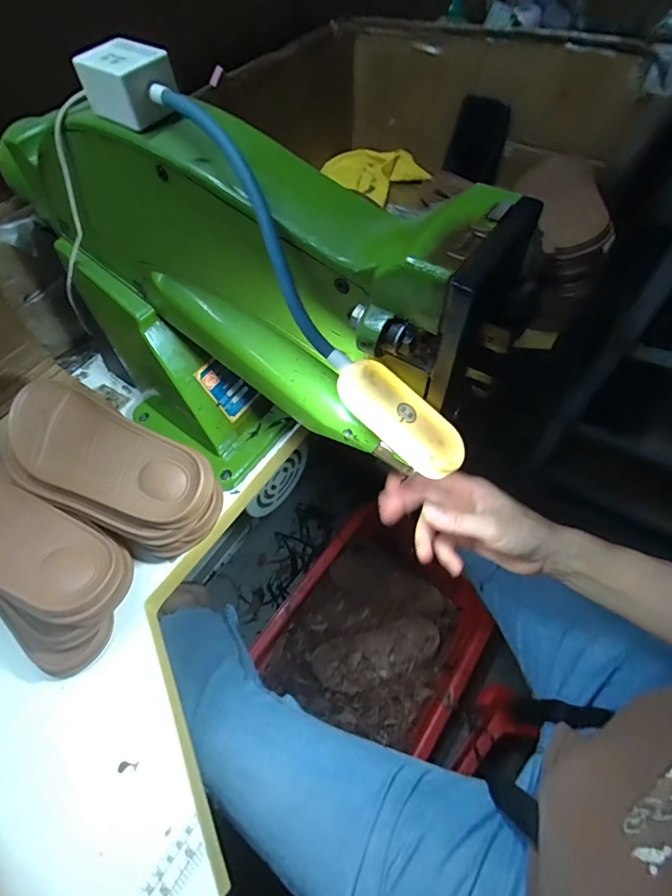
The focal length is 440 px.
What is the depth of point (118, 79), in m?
0.26
